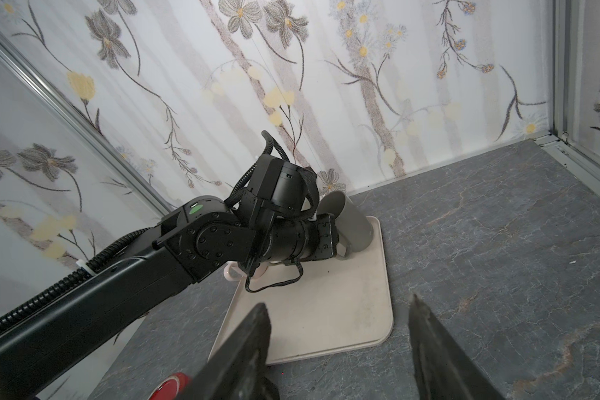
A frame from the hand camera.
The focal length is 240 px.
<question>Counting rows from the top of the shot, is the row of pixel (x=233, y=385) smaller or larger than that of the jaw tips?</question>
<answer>The row number is larger for pixel (x=233, y=385).</answer>
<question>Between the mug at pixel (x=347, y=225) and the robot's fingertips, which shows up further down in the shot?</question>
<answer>In the shot, the robot's fingertips appear further down.</answer>
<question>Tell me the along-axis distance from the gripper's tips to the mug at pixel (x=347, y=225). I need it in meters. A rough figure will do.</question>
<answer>For the fingertips to be even with the mug at pixel (x=347, y=225), the arm must advance 0.33m.</answer>
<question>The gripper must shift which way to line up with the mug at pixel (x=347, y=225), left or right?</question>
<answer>The mug at pixel (x=347, y=225) lies to the gripper's right.</answer>
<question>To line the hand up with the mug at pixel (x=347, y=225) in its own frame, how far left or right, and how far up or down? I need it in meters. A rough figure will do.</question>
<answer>The sideways and vertical offset from the gripper's axis to the mug at pixel (x=347, y=225) is 0.02m right and 0.20m down.</answer>
